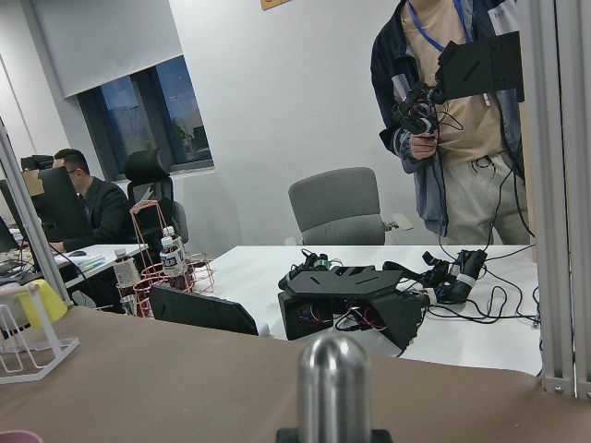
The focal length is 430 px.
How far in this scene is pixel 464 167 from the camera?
4.760 ft

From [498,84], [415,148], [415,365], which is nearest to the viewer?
[415,365]

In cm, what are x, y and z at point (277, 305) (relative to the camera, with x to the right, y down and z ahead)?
(-5.1, 22.8, 114.8)

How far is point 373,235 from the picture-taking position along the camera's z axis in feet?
6.91

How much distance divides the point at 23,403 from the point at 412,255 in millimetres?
998

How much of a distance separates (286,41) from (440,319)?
2221mm

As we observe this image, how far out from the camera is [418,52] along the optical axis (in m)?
1.37

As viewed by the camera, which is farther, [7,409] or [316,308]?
[316,308]

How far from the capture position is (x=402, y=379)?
0.60 m

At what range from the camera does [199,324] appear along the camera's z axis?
96.1 centimetres

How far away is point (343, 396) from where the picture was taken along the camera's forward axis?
0.12 metres

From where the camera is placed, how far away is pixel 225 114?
307.6 cm

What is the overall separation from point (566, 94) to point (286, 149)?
2563mm

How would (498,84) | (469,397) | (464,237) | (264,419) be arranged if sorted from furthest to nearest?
1. (464,237)
2. (498,84)
3. (264,419)
4. (469,397)

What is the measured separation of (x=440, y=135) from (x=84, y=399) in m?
1.29

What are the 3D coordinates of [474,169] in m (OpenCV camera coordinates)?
(0.597, -0.171, 1.437)

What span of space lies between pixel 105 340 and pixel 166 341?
0.17 meters

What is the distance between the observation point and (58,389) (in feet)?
2.56

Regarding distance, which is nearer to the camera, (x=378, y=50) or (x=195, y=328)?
(x=195, y=328)

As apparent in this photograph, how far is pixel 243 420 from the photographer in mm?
595

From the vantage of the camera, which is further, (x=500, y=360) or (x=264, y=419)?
(x=500, y=360)

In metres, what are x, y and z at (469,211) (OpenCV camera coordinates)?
(0.597, -0.029, 1.475)

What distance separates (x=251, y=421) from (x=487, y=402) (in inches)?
12.13
